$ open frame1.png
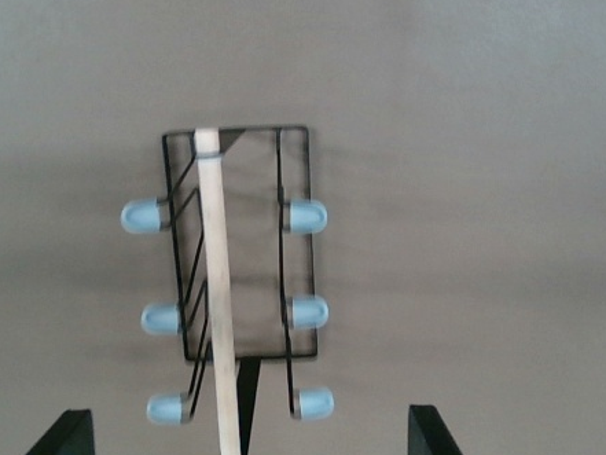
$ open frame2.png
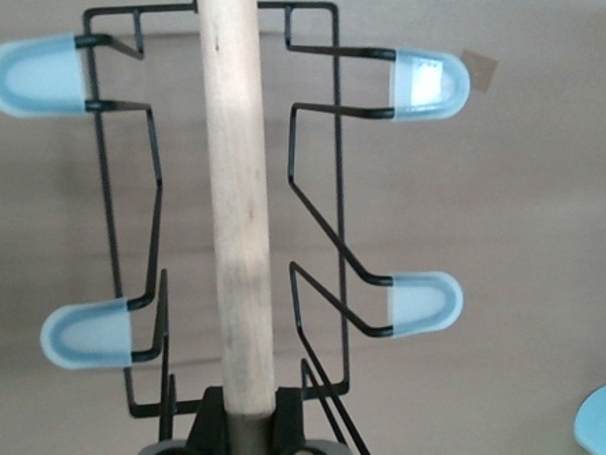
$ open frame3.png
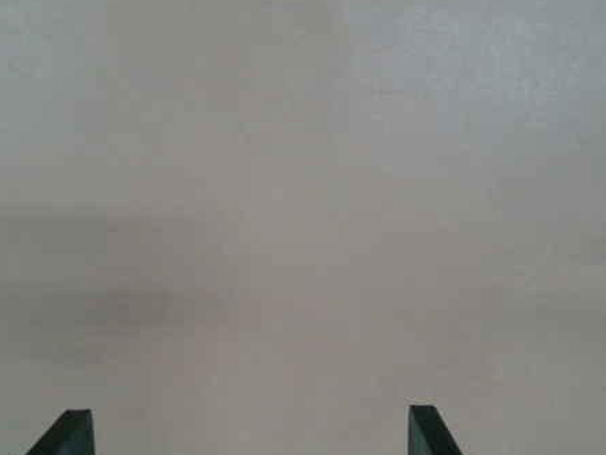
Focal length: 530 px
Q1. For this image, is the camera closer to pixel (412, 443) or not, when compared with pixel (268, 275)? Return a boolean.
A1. true

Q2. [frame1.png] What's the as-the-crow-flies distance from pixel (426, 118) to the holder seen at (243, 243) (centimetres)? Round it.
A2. 20

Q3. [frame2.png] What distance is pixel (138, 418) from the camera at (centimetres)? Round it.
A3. 41

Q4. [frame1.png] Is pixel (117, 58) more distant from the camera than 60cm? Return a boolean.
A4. false

